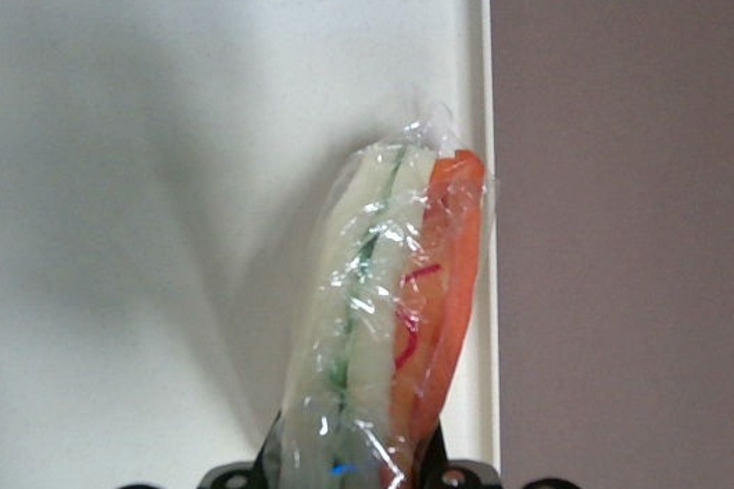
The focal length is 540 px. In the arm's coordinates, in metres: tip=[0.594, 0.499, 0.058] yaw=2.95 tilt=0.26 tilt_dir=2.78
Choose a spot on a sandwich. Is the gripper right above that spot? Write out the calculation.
Sandwich: pixel (383, 330)
Where the gripper would land: (362, 432)
Gap right in the picture ~ 0.002 m
Gap up in the picture ~ 0.037 m
Picture right, in the arm's axes = (cos(yaw), sin(yaw)) = (cos(2.95), sin(2.95)) = (-0.982, 0.190)
Picture up, in the arm's axes = (-sin(yaw), cos(yaw)) = (-0.190, -0.982)
Move = gap right * picture right + gap up * picture up = 0.002 * (-0.982, 0.190) + 0.037 * (-0.190, -0.982) = (-0.009, -0.036) m
New position = tip + move = (0.594, 0.499) + (-0.009, -0.036) = (0.585, 0.463) m
Length of the move = sqrt((-0.009)**2 + (-0.036)**2) = 0.037 m
Lined up (within 0.02 m)? 0.037 >= 0.02, so no
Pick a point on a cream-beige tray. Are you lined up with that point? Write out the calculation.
Cream-beige tray: pixel (156, 193)
Where the gripper would land: (362, 432)
Gap right in the picture ~ -0.060 m
Gap up in the picture ~ 0.068 m
Picture right, in the arm's axes = (cos(yaw), sin(yaw)) = (cos(2.95), sin(2.95)) = (-0.982, 0.190)
Picture up, in the arm's axes = (-sin(yaw), cos(yaw)) = (-0.190, -0.982)
Move = gap right * picture right + gap up * picture up = -0.060 * (-0.982, 0.190) + 0.068 * (-0.190, -0.982) = (0.046, -0.078) m
New position = tip + move = (0.594, 0.499) + (0.046, -0.078) = (0.640, 0.421) m
Length of the move = sqrt(0.046**2 + (-0.078)**2) = 0.091 m
Lined up (within 0.02 m)? 0.091 >= 0.02, so no
